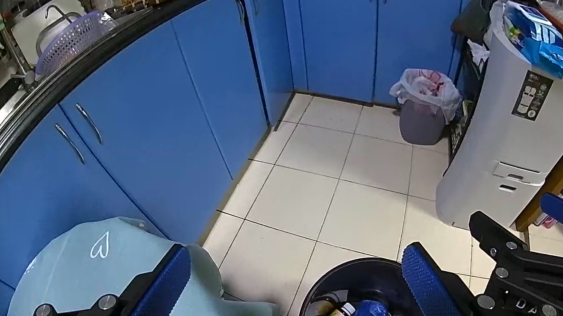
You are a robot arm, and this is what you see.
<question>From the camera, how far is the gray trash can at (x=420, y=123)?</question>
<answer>approximately 109.6 cm</answer>
